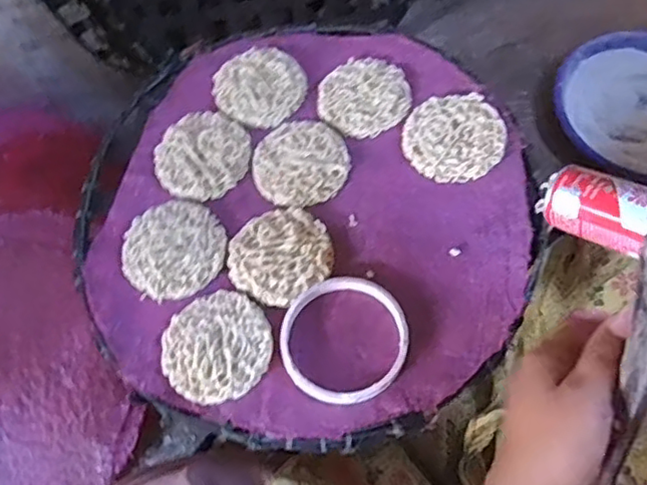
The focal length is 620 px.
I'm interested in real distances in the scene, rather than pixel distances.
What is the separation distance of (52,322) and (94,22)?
1.055 ft

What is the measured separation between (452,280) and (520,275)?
48 millimetres

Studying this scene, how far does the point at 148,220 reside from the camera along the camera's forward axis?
0.48 metres

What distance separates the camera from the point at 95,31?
67.1 centimetres

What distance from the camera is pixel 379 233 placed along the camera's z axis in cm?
47.5

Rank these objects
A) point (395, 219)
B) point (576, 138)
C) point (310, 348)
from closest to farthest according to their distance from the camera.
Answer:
1. point (310, 348)
2. point (395, 219)
3. point (576, 138)

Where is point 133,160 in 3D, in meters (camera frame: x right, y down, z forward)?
(-0.156, -0.067, 0.510)

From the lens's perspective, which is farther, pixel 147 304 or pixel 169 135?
pixel 169 135

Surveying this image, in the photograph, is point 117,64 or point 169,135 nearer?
point 169,135

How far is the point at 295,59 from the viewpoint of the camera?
0.54 metres

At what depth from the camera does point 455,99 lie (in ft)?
1.66

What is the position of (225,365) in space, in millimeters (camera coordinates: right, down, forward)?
(-67, 84, 425)

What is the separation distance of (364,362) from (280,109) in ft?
0.75

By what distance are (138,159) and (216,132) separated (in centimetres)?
6.7

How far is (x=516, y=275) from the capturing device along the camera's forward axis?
44.8 centimetres

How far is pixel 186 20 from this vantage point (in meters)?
0.68

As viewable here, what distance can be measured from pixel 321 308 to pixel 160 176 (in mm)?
172

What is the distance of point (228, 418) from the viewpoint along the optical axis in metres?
0.42

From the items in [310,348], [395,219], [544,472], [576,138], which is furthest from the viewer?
[576,138]

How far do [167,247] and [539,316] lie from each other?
1.071 ft

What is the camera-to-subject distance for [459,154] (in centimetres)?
48.9

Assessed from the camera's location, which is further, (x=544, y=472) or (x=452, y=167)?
(x=452, y=167)

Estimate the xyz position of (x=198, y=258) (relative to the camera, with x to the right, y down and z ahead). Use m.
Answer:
(-0.094, 0.012, 0.466)
